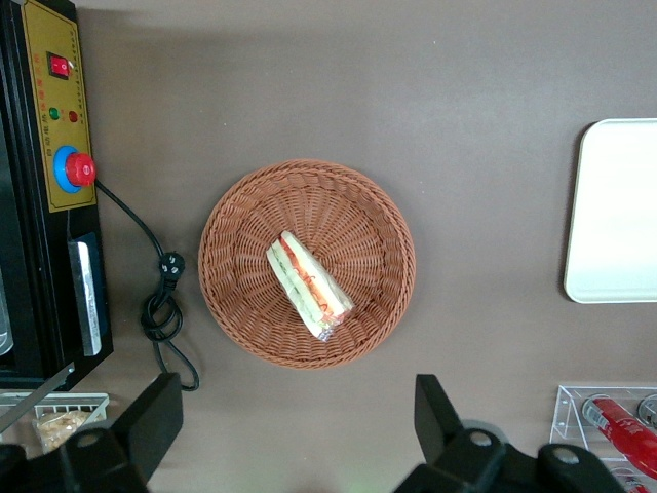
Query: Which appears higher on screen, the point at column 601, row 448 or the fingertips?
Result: the fingertips
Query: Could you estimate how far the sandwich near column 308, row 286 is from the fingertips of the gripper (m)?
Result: 0.341 m
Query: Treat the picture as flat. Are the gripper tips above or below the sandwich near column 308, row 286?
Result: below
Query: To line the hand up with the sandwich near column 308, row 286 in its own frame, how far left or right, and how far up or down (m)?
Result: left: 0.015 m, down: 0.047 m
